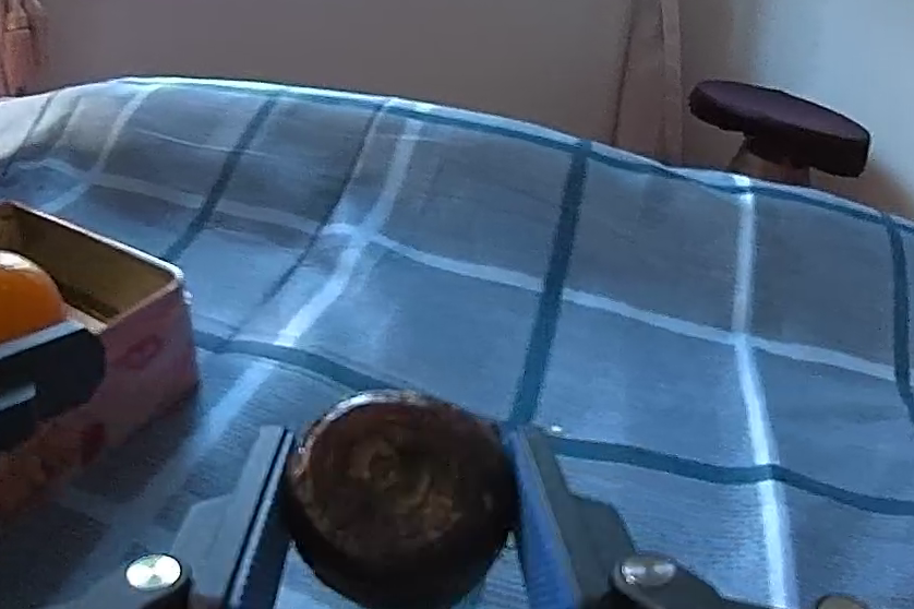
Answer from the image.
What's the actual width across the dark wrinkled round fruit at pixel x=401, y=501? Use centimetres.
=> 3.7 centimeters.
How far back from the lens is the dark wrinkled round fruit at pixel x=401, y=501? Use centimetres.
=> 10.1 centimeters.
